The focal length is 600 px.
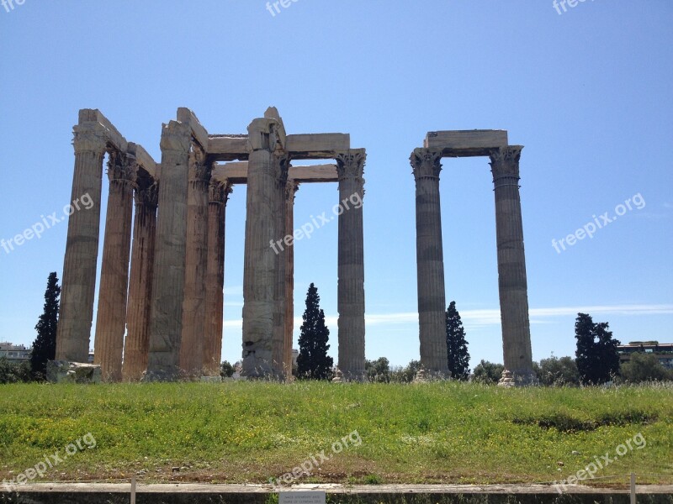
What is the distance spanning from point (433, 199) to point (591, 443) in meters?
22.6

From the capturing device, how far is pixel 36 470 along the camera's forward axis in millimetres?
12891

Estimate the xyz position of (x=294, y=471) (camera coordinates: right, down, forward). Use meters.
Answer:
(-0.88, 4.56, 12.45)

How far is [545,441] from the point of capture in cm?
1554

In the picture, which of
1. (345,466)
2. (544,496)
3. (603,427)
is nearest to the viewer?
(544,496)

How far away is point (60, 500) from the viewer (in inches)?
417

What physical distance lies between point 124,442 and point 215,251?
89.3 feet

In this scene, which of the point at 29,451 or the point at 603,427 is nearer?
the point at 29,451

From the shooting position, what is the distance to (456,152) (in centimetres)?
3781

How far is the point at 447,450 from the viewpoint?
14.4 m

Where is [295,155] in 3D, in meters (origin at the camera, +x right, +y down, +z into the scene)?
(-2.56, -6.05, 37.72)

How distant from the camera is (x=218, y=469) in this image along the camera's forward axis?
1292 centimetres

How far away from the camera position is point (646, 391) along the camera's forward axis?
2217 centimetres

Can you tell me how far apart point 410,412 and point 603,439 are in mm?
5367

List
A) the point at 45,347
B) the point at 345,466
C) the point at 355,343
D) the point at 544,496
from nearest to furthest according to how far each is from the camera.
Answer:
the point at 544,496 < the point at 345,466 < the point at 355,343 < the point at 45,347

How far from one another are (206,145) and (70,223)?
9.88m

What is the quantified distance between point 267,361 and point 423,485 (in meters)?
18.8

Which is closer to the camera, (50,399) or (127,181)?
(50,399)

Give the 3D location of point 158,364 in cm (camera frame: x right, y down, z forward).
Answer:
(-889, 561, 3002)

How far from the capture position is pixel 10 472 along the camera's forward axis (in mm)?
12836

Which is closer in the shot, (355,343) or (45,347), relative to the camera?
(355,343)

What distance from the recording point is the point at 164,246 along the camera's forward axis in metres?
31.5

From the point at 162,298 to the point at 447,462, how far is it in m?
21.0
